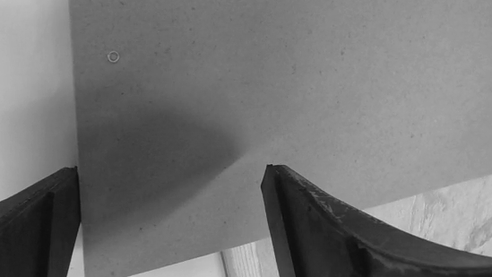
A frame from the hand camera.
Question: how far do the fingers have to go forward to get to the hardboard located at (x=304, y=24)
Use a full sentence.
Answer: The remaining forward travel before the fingers are even with the hardboard located at (x=304, y=24) is 6.1 centimeters.

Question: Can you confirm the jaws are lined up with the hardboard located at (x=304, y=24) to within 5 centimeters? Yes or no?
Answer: No.

